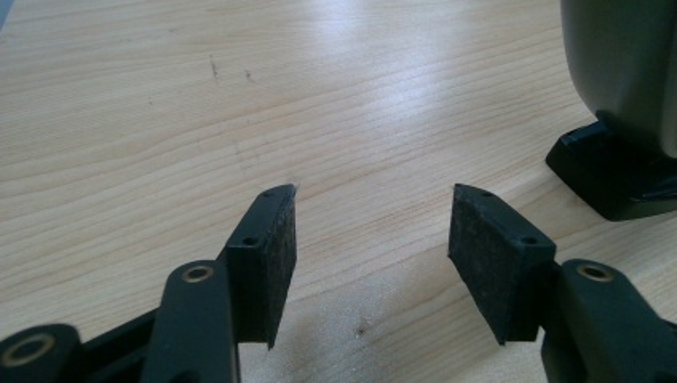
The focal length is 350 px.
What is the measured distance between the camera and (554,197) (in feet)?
0.54

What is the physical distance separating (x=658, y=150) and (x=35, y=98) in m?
0.33

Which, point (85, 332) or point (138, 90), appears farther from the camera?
point (138, 90)

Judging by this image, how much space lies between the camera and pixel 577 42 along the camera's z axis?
0.12m

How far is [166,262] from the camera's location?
0.477 ft

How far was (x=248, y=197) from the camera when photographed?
0.551 ft

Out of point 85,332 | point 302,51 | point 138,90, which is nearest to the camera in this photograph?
point 85,332

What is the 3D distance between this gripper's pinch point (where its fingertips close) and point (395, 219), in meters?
0.05

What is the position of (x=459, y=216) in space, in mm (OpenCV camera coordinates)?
(36, 8, 104)

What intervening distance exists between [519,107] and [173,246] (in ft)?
0.67

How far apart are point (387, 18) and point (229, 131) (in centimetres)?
17.5

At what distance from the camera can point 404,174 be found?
17.5 cm

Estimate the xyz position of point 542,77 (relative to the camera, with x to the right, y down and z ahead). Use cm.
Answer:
(13.5, -7.6, 23.0)

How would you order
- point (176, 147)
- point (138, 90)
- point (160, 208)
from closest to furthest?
point (160, 208) < point (176, 147) < point (138, 90)

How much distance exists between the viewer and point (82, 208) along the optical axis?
0.541ft

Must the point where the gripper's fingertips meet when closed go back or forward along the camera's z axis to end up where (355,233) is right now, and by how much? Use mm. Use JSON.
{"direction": "forward", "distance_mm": 39}

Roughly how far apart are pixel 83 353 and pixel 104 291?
0.10m

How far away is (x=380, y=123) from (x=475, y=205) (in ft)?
0.39

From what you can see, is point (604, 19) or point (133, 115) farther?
point (133, 115)

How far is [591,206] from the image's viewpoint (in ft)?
0.52

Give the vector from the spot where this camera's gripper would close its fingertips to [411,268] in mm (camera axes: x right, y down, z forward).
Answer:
(20, 24, 28)

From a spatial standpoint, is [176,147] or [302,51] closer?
[176,147]

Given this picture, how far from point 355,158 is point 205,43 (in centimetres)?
16.8

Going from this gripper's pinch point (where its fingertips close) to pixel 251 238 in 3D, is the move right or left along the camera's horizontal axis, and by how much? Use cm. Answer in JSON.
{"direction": "left", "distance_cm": 2.8}

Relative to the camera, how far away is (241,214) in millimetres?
161

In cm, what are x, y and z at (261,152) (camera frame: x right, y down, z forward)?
(-4.2, -2.1, 18.7)

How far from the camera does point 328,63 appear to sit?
0.24m
